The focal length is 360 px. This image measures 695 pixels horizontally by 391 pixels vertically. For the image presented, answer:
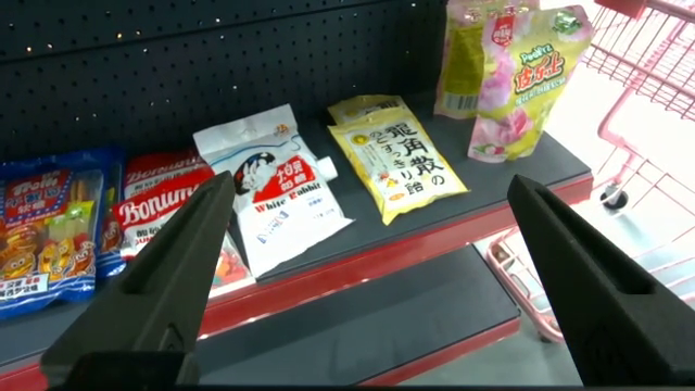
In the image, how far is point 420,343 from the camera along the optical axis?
29.32 inches

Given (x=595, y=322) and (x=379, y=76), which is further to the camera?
(x=379, y=76)

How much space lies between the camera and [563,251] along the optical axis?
0.093 meters

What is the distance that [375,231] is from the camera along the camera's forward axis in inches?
17.70

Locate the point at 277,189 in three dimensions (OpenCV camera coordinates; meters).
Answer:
(-0.084, -0.018, 0.450)

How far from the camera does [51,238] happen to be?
0.408 meters

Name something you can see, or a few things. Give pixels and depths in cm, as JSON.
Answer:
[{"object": "snack bags", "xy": [272, 186], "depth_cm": 45.1}]

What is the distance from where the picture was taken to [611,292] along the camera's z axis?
76 mm

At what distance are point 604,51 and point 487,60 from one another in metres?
0.216

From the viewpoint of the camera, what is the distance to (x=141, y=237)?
1.324 ft

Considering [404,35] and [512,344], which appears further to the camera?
[512,344]

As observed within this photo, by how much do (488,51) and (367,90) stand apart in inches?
9.26

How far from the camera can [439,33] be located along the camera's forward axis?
1.952 ft

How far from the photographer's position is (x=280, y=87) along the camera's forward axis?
560 millimetres

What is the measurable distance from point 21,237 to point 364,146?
1.405ft

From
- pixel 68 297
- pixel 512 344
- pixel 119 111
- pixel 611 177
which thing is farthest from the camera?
pixel 611 177

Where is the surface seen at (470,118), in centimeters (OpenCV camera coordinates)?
(21.7, -14.5, 60.9)

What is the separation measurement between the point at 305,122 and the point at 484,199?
308 millimetres
